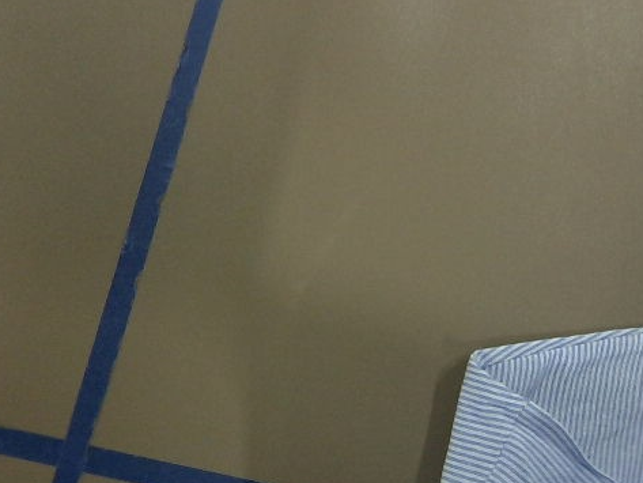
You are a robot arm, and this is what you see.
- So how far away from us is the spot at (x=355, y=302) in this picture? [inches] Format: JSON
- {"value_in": 9.9}
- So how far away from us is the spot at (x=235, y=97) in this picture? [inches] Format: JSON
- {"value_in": 10.1}
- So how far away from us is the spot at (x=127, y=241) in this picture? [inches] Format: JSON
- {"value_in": 9.7}
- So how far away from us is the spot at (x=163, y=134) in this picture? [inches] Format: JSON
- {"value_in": 10.0}
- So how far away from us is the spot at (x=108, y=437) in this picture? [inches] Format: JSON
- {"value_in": 9.4}
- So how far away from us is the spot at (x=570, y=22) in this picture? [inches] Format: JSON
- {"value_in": 10.7}
